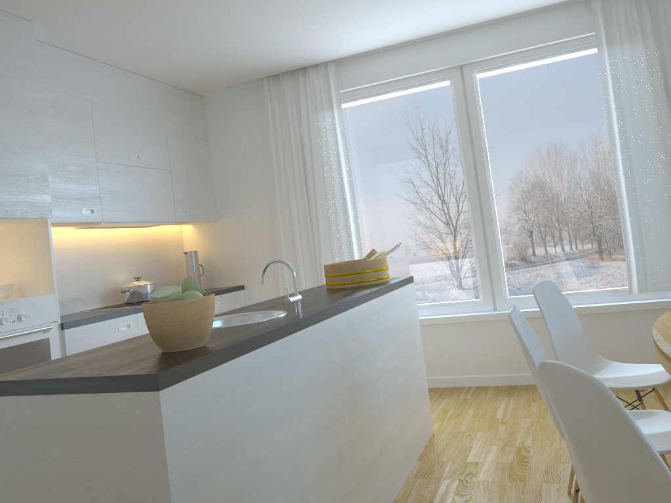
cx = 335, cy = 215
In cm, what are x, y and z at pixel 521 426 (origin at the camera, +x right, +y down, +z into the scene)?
(109, 124, 342)

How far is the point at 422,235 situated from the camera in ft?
15.3

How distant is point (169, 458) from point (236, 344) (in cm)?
38

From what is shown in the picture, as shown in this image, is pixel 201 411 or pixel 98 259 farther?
pixel 98 259

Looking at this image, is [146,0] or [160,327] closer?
[160,327]

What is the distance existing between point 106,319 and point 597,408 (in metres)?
3.18

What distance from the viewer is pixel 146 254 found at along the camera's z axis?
4.89m

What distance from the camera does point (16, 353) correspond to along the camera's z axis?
3.01 m

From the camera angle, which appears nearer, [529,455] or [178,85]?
[529,455]

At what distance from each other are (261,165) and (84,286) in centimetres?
175

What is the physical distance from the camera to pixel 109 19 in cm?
347

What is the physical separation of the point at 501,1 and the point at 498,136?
39.0 inches

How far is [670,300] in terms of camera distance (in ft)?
12.8

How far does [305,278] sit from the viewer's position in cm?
483

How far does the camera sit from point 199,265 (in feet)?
17.5

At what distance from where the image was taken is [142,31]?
3702mm

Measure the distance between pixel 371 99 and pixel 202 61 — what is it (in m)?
1.39

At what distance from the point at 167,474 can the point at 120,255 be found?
3.57 meters

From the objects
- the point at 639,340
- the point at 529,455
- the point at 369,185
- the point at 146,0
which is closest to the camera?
the point at 529,455

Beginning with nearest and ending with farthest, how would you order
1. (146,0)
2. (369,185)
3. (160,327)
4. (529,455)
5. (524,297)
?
(160,327), (529,455), (146,0), (524,297), (369,185)

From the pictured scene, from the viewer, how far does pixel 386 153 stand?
4771 millimetres

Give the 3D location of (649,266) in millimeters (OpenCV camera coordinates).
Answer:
(2097, 348, 3878)

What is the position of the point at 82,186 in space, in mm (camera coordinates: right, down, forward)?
(-1668, -184, 3820)
